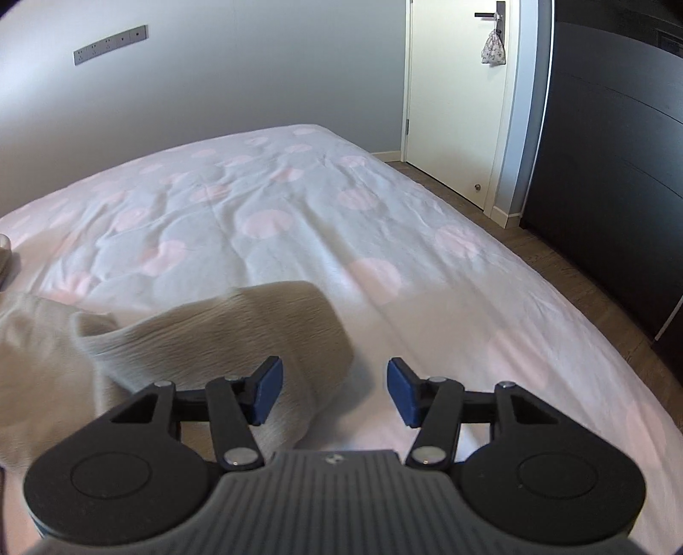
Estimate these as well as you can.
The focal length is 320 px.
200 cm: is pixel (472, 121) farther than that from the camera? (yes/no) no
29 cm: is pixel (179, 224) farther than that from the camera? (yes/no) yes
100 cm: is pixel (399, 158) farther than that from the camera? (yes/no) yes
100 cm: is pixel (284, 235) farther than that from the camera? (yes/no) no
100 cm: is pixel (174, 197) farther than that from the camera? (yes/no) no
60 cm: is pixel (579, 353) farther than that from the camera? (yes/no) no
